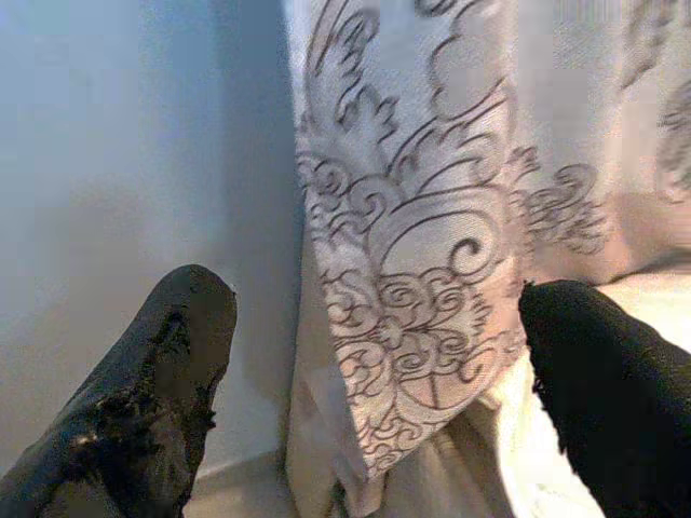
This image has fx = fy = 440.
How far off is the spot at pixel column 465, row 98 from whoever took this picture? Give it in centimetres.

Somewhere near 16.9 centimetres.

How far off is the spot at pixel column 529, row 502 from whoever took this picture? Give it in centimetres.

Somewhere near 24.5 centimetres.

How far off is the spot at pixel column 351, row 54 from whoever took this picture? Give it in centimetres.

Somewhere near 16.4 centimetres.

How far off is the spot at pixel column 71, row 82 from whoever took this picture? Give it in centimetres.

Somewhere near 25.6 centimetres.

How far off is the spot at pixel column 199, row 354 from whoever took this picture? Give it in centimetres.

Somewhere near 7.7 centimetres.

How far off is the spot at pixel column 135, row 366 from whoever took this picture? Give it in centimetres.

Somewhere near 6.4 centimetres.

